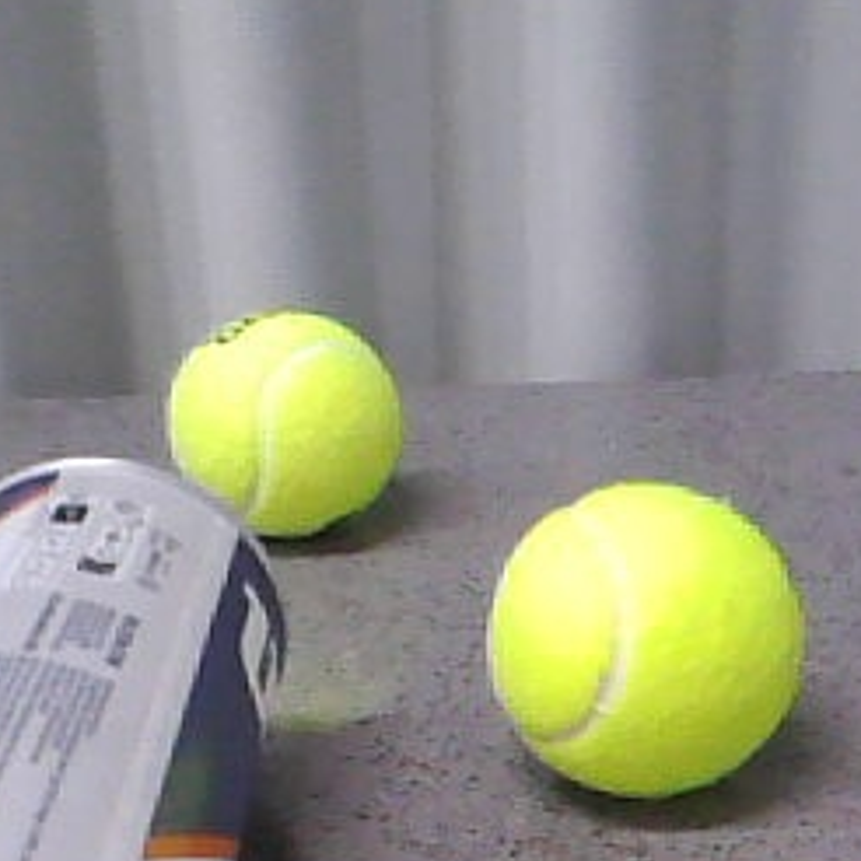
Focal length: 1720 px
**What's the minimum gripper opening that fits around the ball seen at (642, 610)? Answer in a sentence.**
The ball seen at (642, 610) measures 6.6 centimetres across.

